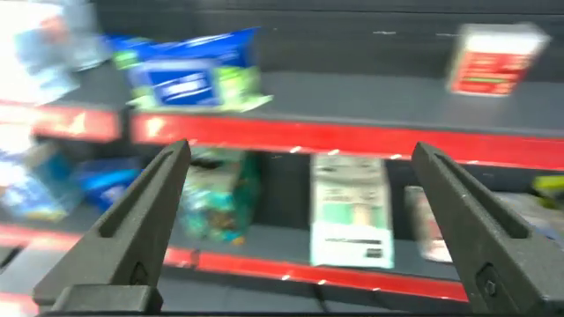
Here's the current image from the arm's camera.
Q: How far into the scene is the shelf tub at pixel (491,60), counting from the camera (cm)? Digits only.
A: 38.1
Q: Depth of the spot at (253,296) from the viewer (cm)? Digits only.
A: 104.7
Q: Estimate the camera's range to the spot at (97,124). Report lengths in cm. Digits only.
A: 44.7
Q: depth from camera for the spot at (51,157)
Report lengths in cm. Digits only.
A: 72.0
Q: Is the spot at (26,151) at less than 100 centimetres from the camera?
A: yes
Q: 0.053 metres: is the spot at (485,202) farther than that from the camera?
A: yes
